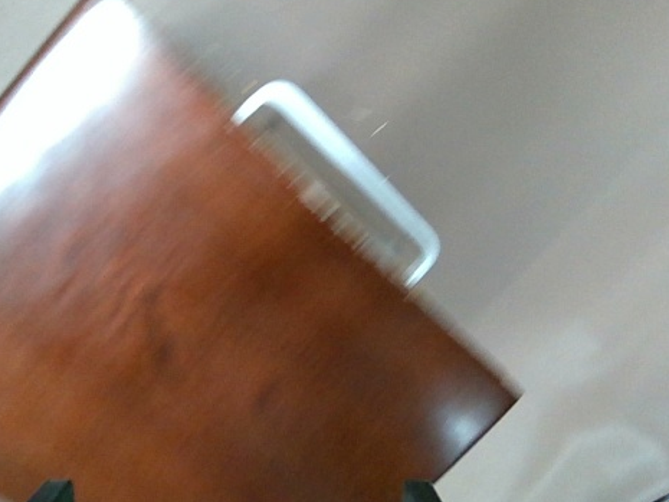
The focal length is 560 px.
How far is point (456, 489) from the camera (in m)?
0.642
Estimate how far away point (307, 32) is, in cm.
47.3
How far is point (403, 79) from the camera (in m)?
0.498
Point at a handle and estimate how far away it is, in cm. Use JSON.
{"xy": [344, 184], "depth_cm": 37.4}
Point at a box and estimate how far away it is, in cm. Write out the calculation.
Pixel: (169, 348)
Edge pixels: (2, 498), (301, 199)
Size in the image = √((301 − 2)² + (498 − 199)²) = 423 px
Real size ≈ 24.5 cm
Depth = focal length × real size / size in the image = 560 × 24.5 / 423 = 32.4 cm
